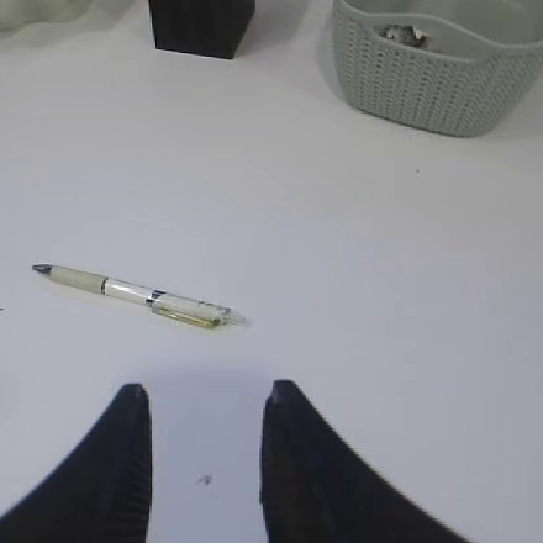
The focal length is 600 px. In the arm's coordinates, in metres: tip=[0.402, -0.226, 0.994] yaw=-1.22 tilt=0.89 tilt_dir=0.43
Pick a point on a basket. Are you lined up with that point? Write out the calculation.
Basket: at (441, 75)
Going straight down, the gripper lands at: (235, 509)
Gap right in the image: about 0.142 m
Gap up in the image: about 0.258 m
Image right, in the arm's axes = (cos(yaw), sin(yaw)) = (cos(-1.22), sin(-1.22)) = (0.344, -0.939)
Image up, in the arm's axes = (-sin(yaw), cos(yaw)) = (0.939, 0.344)
Move = gap right * image right + gap up * image up = 0.142 * (0.344, -0.939) + 0.258 * (0.939, 0.344) = (0.291, -0.045) m
Target = tip + move = (0.402, -0.226) + (0.291, -0.045) = (0.693, -0.271) m
Distance to move = sqrt(0.291^2 + (-0.045)^2) = 0.294 m
Lined up (within 0.02 m)? 0.294 >= 0.02, so no
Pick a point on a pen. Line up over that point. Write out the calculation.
Pen: at (140, 291)
Going straight down, the gripper lands at: (235, 509)
Gap right in the image: about -0.058 m
Gap up in the image: about 0.132 m
Image right, in the arm's axes = (cos(yaw), sin(yaw)) = (cos(-1.22), sin(-1.22)) = (0.344, -0.939)
Image up, in the arm's axes = (-sin(yaw), cos(yaw)) = (0.939, 0.344)
Move = gap right * image right + gap up * image up = -0.058 * (0.344, -0.939) + 0.132 * (0.939, 0.344) = (0.104, 0.100) m
Target = tip + move = (0.402, -0.226) + (0.104, 0.100) = (0.506, -0.126) m
Distance to move = sqrt(0.104^2 + 0.100^2) = 0.144 m
Already lined up (within 0.02 m)? 0.144 >= 0.02, so no
